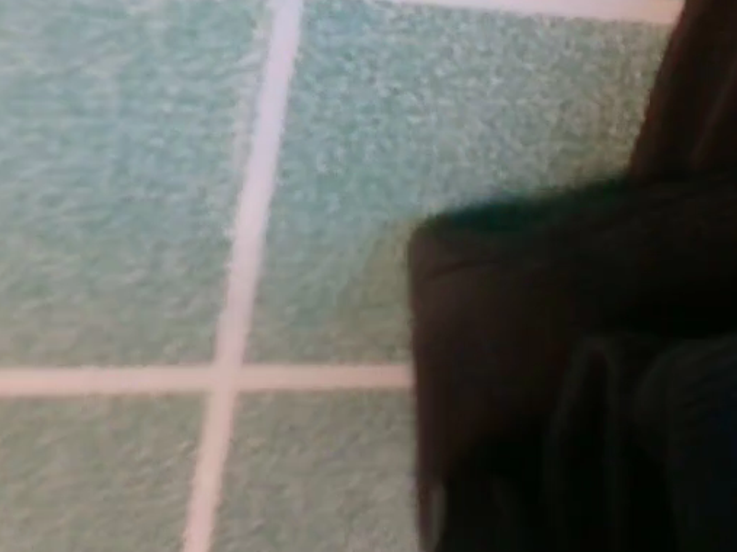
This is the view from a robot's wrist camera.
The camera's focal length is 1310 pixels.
The range from the camera to the point at 291,64 is 114 millimeters.
In terms of distance to the camera, between the point at 335,493 and the point at 595,365 the larger belongs to the point at 335,493.
Looking through the camera, the point at 525,445 is about 119 millimeters away.
The range from the camera to the point at 396,299 is 128 millimeters.
The point at 622,313 lies at roughly 120 millimeters from the camera.
A string stretched from the point at 396,299 to the point at 525,445 would measure 19 millimeters.
The Euclidean distance from the point at 291,64 to the point at 595,365 measures 37 millimeters.
From the look of it, the point at 619,16 is 123 millimeters from the camera.
